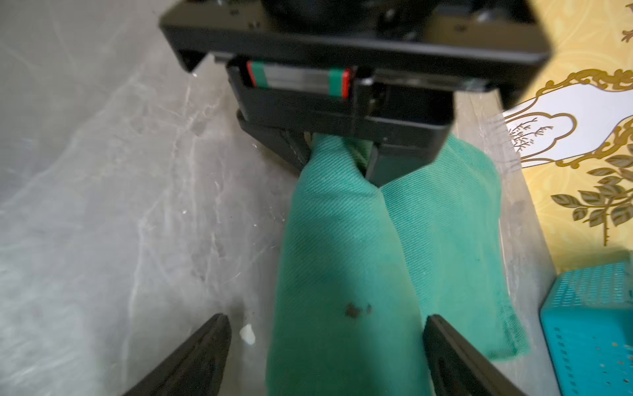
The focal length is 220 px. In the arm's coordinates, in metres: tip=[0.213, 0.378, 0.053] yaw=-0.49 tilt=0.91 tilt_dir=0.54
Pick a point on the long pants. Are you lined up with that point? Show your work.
Long pants: pixel (343, 257)
Where the gripper would land if lowered vertically: (320, 325)
Offset right in the image ≈ 0.003 m
Offset up in the image ≈ 0.026 m
Image right, in the arm's axes = (cos(yaw), sin(yaw)) = (cos(-0.49), sin(-0.49)) = (0.882, -0.471)
Image up, in the arm's axes = (-sin(yaw), cos(yaw)) = (0.471, 0.882)
Move = offset right × image right + offset up × image up = 0.003 × (0.882, -0.471) + 0.026 × (0.471, 0.882) = (0.015, 0.022) m
Target = tip + move = (0.213, 0.378) + (0.015, 0.022) = (0.228, 0.400) m
Distance to move = √(0.015² + 0.022²) = 0.027 m
Lined up (within 0.02 m)? 0.027 ≥ 0.02, so no
